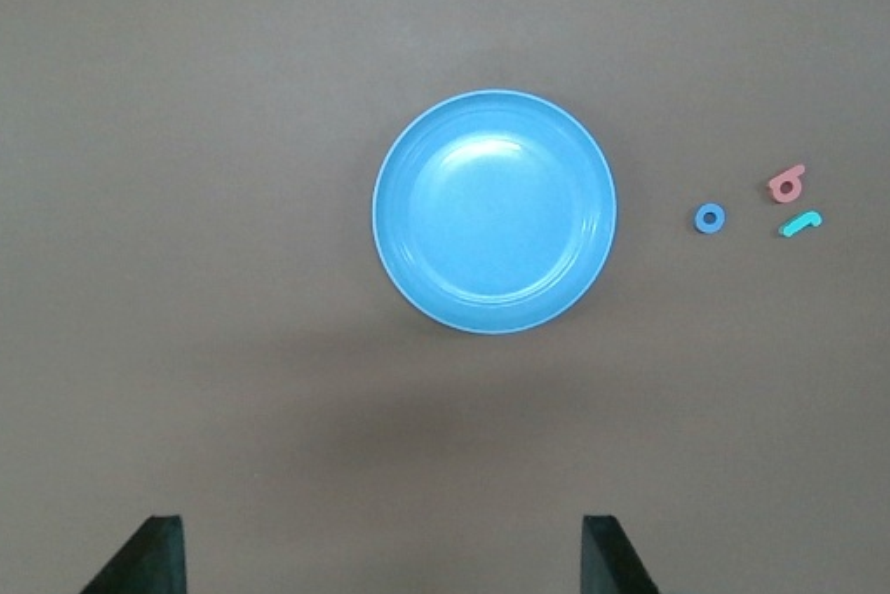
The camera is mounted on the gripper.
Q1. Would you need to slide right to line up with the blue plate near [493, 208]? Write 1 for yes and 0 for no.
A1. 1

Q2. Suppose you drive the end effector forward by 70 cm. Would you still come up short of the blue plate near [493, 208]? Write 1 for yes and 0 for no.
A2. 0

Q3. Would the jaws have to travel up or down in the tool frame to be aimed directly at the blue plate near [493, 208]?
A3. up

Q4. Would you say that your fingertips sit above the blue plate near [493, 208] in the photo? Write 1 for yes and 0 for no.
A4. 0

